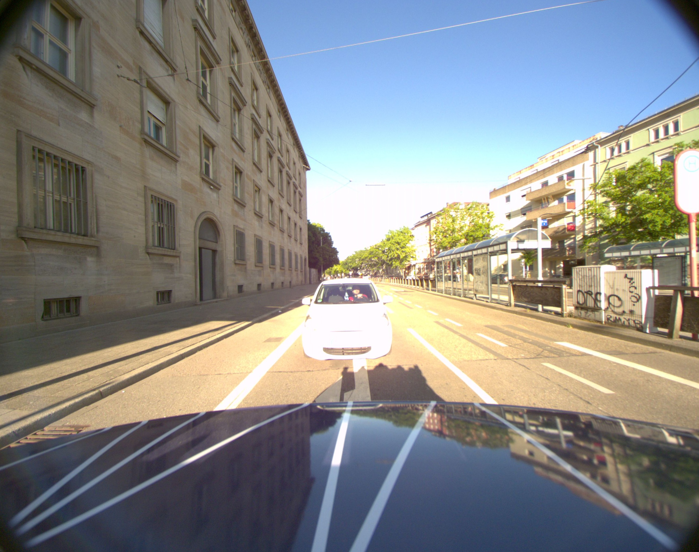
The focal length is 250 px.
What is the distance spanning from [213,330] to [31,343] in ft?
12.0

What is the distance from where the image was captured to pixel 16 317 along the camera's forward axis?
214 inches

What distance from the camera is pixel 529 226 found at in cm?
3611

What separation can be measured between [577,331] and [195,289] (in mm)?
14091

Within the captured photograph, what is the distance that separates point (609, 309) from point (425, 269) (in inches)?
2394

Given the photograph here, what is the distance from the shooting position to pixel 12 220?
5.41m

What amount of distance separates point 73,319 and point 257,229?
1366 cm

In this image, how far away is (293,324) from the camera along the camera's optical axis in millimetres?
8721

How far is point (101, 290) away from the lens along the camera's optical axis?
729 centimetres

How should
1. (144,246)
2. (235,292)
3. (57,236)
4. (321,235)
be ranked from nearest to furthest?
(57,236) < (144,246) < (235,292) < (321,235)

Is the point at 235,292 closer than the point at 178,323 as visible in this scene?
No

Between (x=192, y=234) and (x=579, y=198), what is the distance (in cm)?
4018

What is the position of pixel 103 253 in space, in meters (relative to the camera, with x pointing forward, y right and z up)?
(7.36, -7.43, 0.75)

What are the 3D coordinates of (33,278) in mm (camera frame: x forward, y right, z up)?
(5744, -7425, -4)

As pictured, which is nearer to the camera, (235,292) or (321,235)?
(235,292)

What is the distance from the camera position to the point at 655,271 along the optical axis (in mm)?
14265

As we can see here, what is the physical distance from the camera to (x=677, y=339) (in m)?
4.62

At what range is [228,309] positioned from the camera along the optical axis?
37.8ft

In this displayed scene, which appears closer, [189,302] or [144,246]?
[144,246]

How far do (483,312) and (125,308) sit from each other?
42.0 ft

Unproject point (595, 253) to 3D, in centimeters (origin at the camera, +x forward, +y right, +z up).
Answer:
(2828, 2813, 293)

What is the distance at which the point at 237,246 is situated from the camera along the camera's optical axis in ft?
51.9

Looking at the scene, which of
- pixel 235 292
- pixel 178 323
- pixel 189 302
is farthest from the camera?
pixel 235 292
